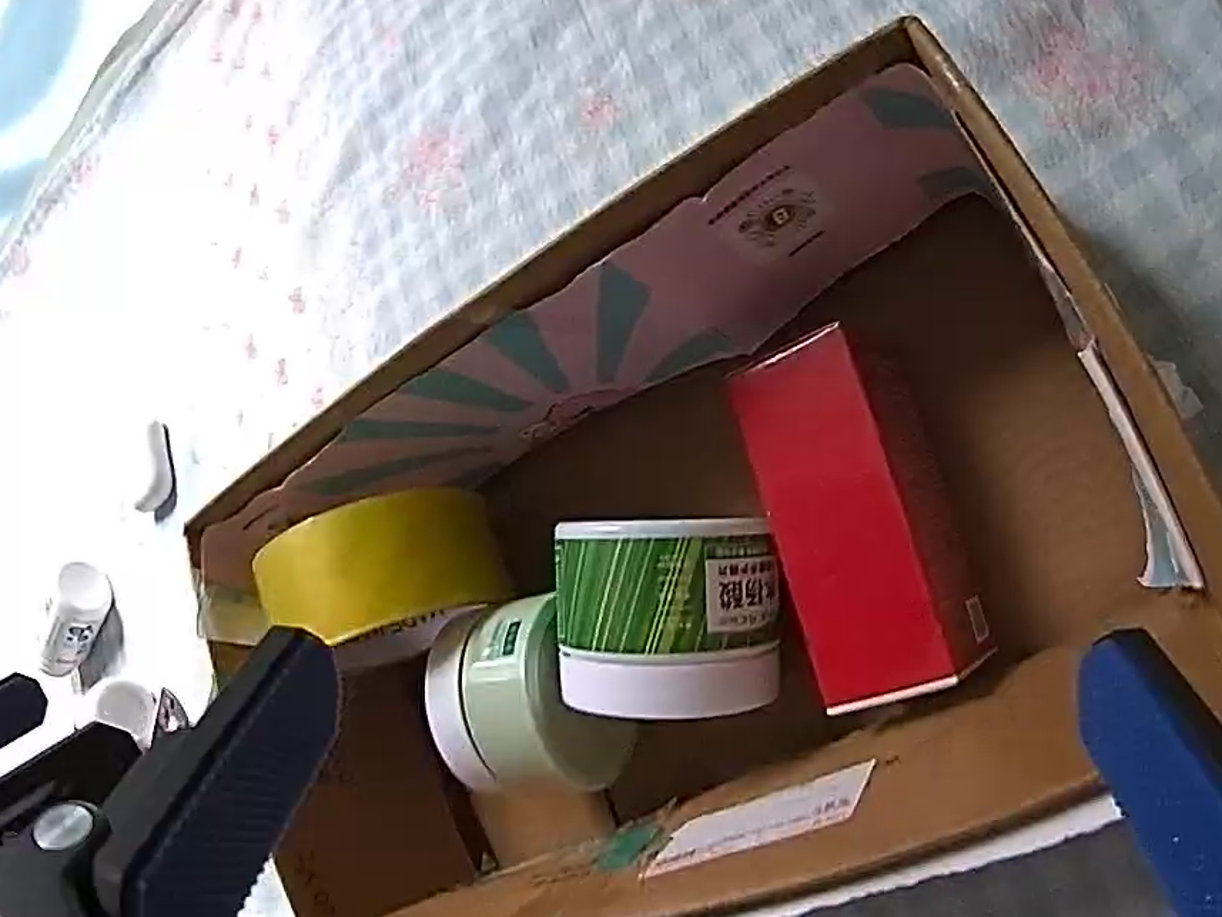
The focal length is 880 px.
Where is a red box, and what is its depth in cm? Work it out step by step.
Location: (832, 434)
Endpoints: (804, 337), (914, 694)
Size in pixels = √((914 - 804)² + (694 - 337)²) = 374 px
Physical size ≈ 10.4 cm
Depth = focal length · physical size / size in pixels = 880 · 10.4 / 374 = 24.5 cm
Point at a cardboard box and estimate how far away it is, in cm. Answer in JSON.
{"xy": [760, 813], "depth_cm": 22.0}
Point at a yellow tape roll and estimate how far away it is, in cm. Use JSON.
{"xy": [372, 562], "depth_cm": 26.8}
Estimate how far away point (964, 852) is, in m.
0.157
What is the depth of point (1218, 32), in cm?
23.1
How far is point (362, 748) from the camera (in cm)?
31.4
